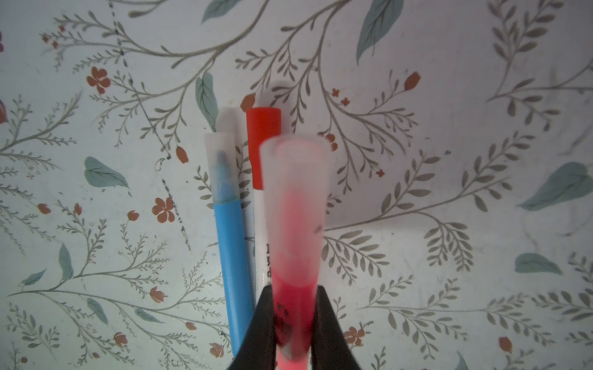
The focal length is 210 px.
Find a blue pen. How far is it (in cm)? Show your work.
Position in the image: (219, 140)
Edges: (218, 245), (244, 241)
Apparent size = √((244 - 218)² + (245 - 241)²) = 26 px
Real size ≈ 1.5 cm
Distance = focal length × real size / apparent size = 210 × 1.5 / 26 = 12.1 cm
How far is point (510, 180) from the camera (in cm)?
10.4
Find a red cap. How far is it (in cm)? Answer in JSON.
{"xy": [264, 121], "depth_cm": 10.0}
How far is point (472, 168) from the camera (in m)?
0.105
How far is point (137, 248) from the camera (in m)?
0.140
